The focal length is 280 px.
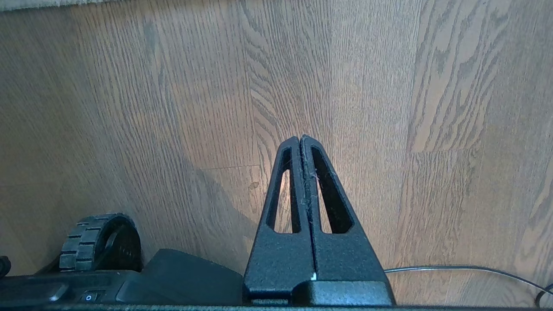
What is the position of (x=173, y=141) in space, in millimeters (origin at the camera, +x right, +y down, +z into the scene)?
(-176, -26, 472)

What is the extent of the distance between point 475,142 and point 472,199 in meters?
0.12

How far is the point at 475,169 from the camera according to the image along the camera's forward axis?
48.2cm

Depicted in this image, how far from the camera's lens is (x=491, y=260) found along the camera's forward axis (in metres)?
0.57

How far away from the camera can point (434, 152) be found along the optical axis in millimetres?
467

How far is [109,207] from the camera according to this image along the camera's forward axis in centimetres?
52.8

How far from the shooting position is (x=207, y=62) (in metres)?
0.42

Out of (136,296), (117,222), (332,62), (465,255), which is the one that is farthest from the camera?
(465,255)

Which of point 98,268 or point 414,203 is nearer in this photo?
point 98,268

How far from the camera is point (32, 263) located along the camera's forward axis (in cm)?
58.9

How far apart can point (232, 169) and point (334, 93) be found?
21.5 centimetres

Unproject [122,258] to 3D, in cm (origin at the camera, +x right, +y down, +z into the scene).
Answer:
(-27.0, 17.8, 48.2)

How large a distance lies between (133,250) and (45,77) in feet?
1.06

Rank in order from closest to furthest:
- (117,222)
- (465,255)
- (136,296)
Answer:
1. (136,296)
2. (117,222)
3. (465,255)

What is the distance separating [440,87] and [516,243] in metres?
0.38

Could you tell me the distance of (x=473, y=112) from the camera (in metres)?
0.44

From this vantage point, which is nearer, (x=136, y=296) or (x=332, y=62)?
(x=136, y=296)

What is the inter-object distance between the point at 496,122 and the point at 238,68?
1.394 ft

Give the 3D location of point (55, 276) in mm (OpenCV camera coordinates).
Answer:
(-292, 158, 364)

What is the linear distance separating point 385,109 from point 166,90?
1.140 feet

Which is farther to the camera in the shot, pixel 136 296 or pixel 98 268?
pixel 98 268

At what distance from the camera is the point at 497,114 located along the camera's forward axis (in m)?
0.44

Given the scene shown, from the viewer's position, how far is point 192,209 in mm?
526
